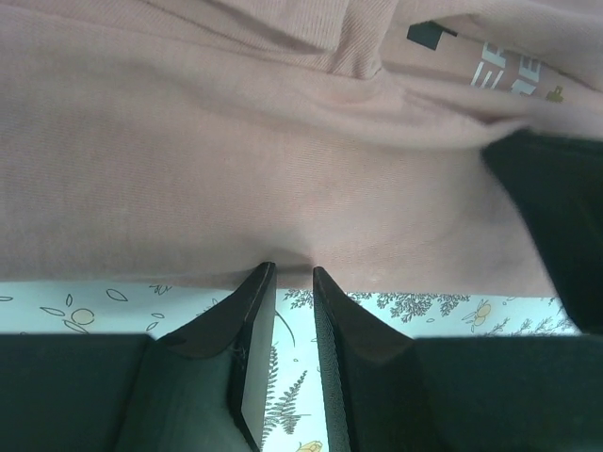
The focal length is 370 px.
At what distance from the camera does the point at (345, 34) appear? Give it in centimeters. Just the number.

10.5

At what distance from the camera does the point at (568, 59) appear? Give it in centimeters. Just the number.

15.0

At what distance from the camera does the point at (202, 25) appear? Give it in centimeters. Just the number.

10.0

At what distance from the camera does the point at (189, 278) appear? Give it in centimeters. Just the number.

13.8

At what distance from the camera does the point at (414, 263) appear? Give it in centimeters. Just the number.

17.5

